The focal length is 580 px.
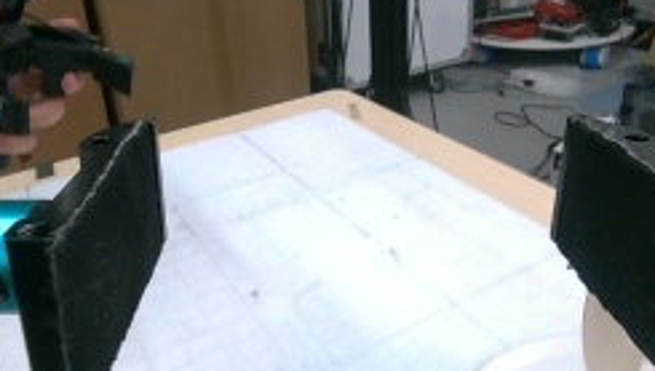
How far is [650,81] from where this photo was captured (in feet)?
5.390

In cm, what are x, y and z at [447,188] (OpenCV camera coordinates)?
(11.8, 0.1, 58.0)

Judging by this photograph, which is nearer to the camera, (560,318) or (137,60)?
(560,318)

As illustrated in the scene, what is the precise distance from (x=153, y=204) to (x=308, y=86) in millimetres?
2279

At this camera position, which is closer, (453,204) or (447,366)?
(447,366)

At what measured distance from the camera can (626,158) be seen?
0.287ft

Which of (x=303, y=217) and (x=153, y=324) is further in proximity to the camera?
(x=303, y=217)

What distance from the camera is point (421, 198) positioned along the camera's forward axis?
566mm

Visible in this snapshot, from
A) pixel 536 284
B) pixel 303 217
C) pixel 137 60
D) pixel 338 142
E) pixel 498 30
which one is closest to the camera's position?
pixel 536 284

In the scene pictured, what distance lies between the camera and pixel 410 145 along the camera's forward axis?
0.707 meters

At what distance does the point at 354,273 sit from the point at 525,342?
0.135 m

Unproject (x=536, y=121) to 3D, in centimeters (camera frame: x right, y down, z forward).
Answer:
(84.3, -26.4, 238.1)

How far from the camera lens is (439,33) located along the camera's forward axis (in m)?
2.768

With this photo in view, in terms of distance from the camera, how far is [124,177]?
0.284 ft

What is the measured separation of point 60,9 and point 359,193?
1.645 m

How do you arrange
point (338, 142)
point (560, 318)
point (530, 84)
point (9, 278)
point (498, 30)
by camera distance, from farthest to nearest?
point (498, 30) → point (530, 84) → point (338, 142) → point (560, 318) → point (9, 278)

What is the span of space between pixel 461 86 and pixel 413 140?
2.172 metres

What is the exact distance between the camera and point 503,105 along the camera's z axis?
2.554 metres

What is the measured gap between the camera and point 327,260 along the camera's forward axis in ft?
1.600

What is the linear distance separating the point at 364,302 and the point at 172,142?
408 mm

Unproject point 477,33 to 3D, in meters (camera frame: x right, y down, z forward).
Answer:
(0.786, -0.803, 3.030)

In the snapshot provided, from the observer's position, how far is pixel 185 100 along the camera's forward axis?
6.863ft

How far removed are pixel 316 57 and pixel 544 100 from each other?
102.3cm
